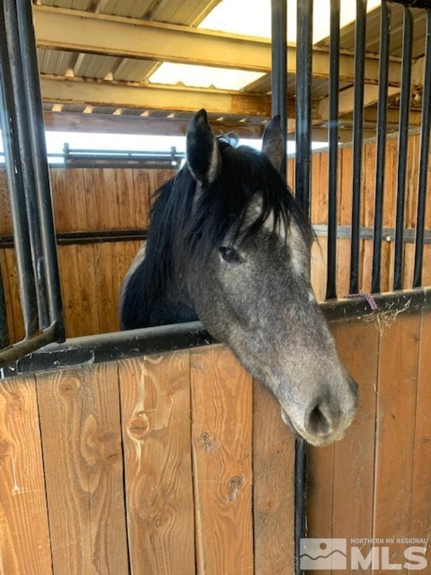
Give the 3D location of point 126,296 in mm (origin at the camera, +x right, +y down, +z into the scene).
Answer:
(-346, 34, 1460)

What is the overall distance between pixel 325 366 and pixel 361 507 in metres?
0.80

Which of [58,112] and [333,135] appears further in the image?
[58,112]

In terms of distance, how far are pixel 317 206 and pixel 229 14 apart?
2186 millimetres

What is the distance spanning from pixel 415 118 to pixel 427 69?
4.58m

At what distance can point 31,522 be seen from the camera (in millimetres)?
777

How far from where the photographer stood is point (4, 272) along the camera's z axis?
3186mm

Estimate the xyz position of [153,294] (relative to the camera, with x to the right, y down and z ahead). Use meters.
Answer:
(-0.20, 0.02, 1.21)

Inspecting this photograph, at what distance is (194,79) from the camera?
3.53 metres

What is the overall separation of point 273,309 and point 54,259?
18.7 inches

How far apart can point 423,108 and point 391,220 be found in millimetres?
2201

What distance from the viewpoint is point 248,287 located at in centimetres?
83

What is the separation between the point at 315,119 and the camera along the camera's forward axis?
4.41 m

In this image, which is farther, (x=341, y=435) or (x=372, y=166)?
(x=372, y=166)

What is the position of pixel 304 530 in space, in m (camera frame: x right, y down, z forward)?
(0.27, 0.74, 1.14)

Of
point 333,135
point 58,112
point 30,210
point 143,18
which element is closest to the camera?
point 30,210

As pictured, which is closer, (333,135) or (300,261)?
(300,261)

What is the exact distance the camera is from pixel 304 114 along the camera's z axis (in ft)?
3.57

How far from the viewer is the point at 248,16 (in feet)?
7.53

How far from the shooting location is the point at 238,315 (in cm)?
85

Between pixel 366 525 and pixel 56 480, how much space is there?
105 centimetres

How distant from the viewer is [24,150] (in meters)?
0.71

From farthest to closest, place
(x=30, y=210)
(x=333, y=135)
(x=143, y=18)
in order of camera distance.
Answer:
(x=143, y=18), (x=333, y=135), (x=30, y=210)
